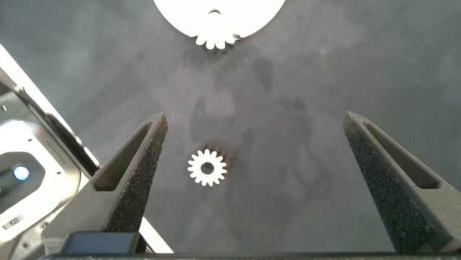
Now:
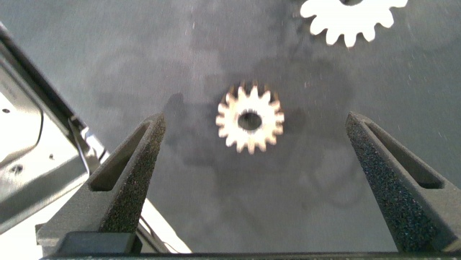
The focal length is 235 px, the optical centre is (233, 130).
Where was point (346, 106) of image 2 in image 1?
[268, 153]
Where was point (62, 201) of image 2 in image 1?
hidden
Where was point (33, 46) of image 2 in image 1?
[84, 134]
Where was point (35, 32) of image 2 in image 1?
[86, 126]
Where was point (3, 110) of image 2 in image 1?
[57, 172]
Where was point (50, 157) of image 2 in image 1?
hidden
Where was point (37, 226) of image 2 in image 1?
hidden
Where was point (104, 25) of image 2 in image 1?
[124, 120]
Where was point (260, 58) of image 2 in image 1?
[212, 131]
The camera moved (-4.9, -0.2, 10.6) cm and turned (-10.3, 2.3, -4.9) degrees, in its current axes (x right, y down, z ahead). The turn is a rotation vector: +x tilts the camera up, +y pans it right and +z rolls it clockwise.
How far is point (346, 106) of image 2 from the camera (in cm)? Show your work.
Same point in image 1: (268, 153)
Lens distortion: small
Corrected for the turn = (268, 153) rotated by (10.3, -2.3, 4.9) degrees = (258, 113)
Parallax in x = 258 - 346 = -88 px
Pixels from centre = 258 - 233 = 25 px
Depth = (focal length · move right - pixels from centre · move ahead) / parallax = (235 · (-4.9) - 25 · 10.6) / (-88) = (-1151.5 - 265) / (-88) = -1416.5 / (-88) = 16.1 cm
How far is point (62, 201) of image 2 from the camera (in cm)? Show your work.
Same point in image 1: hidden, so can't triangulate
Depth by eye ≈ 25.0 cm
